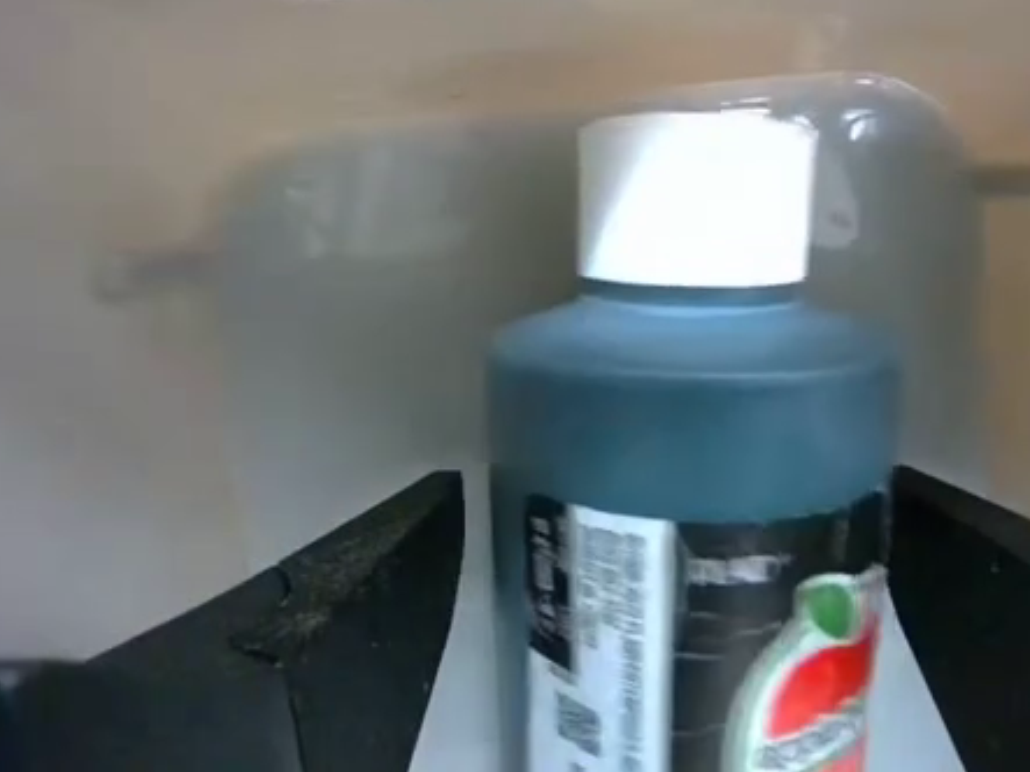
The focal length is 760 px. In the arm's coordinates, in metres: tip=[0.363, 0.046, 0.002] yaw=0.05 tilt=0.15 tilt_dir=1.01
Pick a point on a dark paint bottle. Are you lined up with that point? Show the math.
Dark paint bottle: at (691, 549)
Going straight down, the gripper lands at: (671, 500)
Gap right in the image ≈ -0.004 m
Gap up in the image ≈ 0.008 m (measured in the arm's xy plane; from this camera angle, the point appears below the landing spot)
Image right, in the arm's axes = (cos(yaw), sin(yaw)) = (cos(0.05), sin(0.05)) = (0.999, 0.050)
Image up, in the arm's axes = (-sin(yaw), cos(yaw)) = (-0.050, 0.999)
Move = gap right * image right + gap up * image up = -0.004 * (0.999, 0.050) + 0.008 * (-0.050, 0.999) = (-0.004, 0.008) m
Goal = tip + move = (0.363, 0.046) + (-0.004, 0.008) = (0.359, 0.054) m
Length of the move = sqrt((-0.004)^2 + 0.008^2) = 0.009 m
Lined up (within 0.02 m)? 0.009 < 0.02, so yes
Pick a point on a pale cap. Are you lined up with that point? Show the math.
Pale cap: at (698, 198)
Going straight down, the gripper lands at: (671, 500)
Gap right in the image ≈ -0.002 m
Gap up in the image ≈ 0.043 m
Image right, in the arm's axes = (cos(yaw), sin(yaw)) = (cos(0.05), sin(0.05)) = (0.999, 0.050)
Image up, in the arm's axes = (-sin(yaw), cos(yaw)) = (-0.050, 0.999)
Move = gap right * image right + gap up * image up = -0.002 * (0.999, 0.050) + 0.043 * (-0.050, 0.999) = (-0.004, 0.043) m
Goal = tip + move = (0.363, 0.046) + (-0.004, 0.043) = (0.359, 0.089) m
Length of the move = sqrt((-0.004)^2 + 0.043^2) = 0.043 m
Lined up (within 0.02 m)? 0.043 >= 0.02, so no
